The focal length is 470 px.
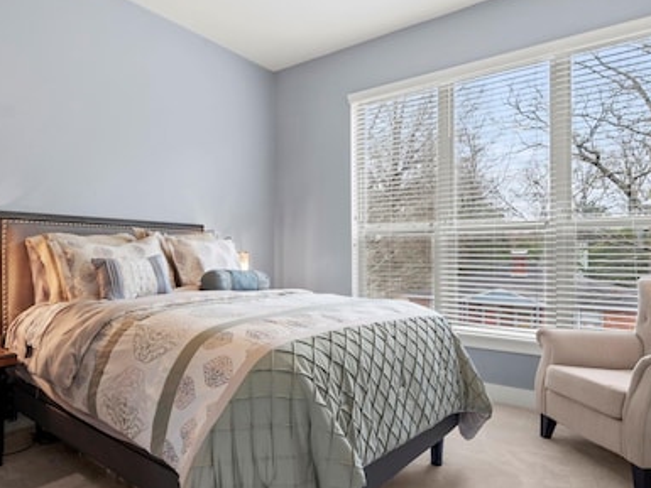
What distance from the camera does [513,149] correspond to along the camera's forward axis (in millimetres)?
3666

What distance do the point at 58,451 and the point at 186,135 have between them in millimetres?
2544

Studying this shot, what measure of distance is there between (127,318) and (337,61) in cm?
335

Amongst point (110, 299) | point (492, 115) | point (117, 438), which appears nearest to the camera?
point (117, 438)

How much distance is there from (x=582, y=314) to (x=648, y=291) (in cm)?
53

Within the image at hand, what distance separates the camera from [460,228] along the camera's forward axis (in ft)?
12.6

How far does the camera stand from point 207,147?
4.06 meters

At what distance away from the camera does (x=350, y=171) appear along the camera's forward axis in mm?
4388

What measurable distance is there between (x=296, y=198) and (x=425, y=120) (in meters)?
1.38

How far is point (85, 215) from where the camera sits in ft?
9.95

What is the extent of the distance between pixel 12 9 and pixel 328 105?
2.64m

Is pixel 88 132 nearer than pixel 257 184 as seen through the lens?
Yes

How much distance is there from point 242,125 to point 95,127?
159 cm

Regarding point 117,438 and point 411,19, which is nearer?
point 117,438

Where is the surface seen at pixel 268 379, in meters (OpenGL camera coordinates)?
(-0.18, -0.41, -1.43)

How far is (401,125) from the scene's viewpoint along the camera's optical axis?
417cm

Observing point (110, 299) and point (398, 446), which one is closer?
point (398, 446)

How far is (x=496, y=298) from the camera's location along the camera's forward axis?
12.1 ft

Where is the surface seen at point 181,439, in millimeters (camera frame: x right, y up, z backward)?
(-472, -642, -1482)

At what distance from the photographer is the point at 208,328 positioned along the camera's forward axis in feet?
5.56

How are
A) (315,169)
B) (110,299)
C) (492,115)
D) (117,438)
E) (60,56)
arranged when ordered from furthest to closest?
(315,169) > (492,115) > (60,56) > (110,299) > (117,438)

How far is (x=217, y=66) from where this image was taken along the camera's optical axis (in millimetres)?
4186

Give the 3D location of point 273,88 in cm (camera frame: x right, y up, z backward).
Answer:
(-56, 158, -486)
